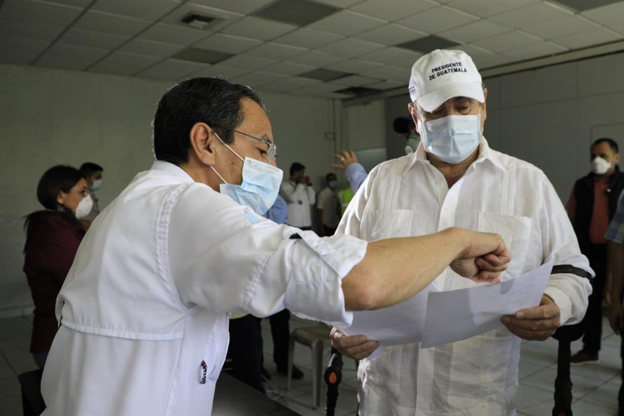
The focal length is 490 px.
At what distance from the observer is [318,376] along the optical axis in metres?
3.36

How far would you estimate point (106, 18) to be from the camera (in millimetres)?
5013

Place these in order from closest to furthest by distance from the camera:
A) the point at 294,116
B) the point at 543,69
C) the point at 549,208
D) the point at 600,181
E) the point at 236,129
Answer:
1. the point at 236,129
2. the point at 549,208
3. the point at 600,181
4. the point at 543,69
5. the point at 294,116

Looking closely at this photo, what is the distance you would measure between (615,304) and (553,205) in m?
1.95

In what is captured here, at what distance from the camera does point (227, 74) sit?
7478mm

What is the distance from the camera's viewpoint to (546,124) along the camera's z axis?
7.22m

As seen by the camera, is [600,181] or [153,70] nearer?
[600,181]

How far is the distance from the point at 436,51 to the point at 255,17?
4038 millimetres

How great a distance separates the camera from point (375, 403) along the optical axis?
139cm

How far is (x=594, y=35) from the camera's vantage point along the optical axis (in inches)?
232

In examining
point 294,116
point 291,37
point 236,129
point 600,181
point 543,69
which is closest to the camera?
point 236,129

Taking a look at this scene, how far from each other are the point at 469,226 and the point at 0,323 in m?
6.61

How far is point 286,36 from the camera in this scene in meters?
5.82

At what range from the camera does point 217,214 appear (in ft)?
2.38

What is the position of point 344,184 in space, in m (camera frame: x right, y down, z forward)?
(0.63, -0.46, 9.57)

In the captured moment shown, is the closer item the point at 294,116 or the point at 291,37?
the point at 291,37

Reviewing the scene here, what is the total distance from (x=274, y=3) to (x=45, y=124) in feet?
13.0

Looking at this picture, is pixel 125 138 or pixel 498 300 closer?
pixel 498 300

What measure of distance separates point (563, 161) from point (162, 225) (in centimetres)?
736

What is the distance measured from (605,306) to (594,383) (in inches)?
106

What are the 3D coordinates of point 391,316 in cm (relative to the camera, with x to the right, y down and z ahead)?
(18, 24, 107)

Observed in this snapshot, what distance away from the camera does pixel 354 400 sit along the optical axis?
3.49 meters

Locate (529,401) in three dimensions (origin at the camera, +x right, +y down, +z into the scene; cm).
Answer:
(149, 133, 330)
